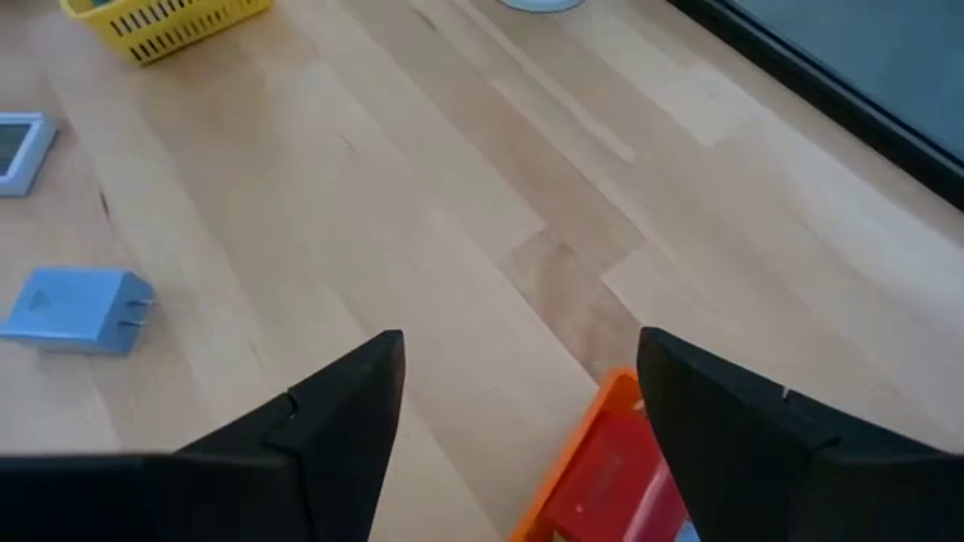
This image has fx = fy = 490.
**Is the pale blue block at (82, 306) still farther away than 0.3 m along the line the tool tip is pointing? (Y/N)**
N

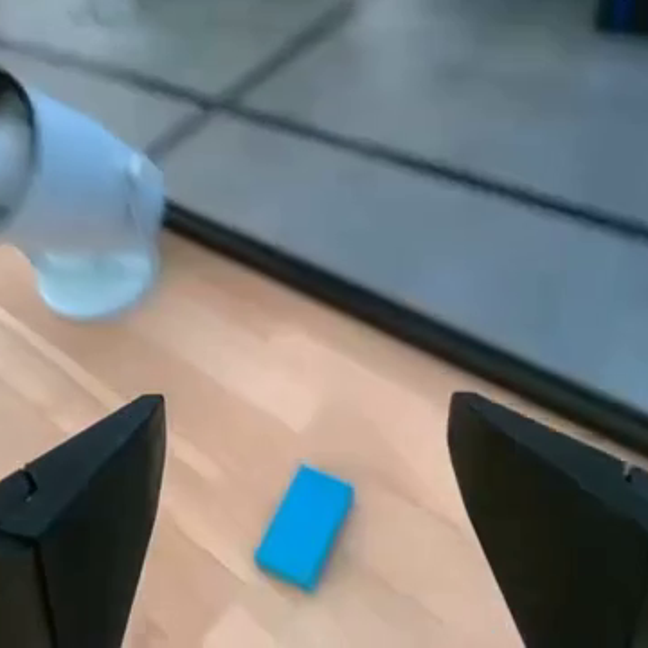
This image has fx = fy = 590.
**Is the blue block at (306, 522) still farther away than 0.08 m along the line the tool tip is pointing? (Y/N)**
Y

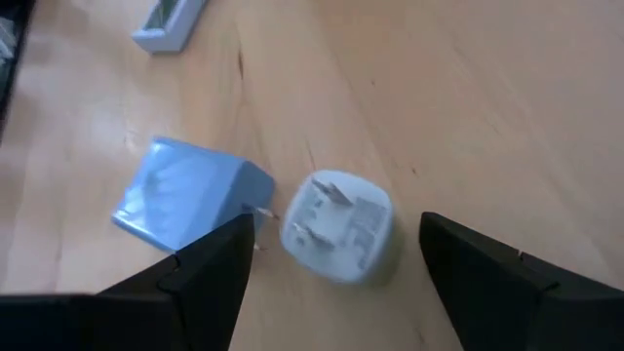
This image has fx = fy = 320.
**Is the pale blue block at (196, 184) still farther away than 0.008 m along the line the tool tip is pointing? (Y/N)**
Y

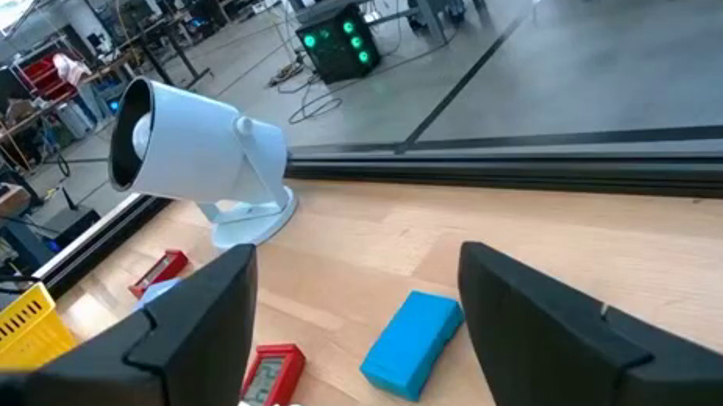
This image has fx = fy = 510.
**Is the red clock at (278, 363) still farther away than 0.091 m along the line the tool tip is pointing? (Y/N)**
Y

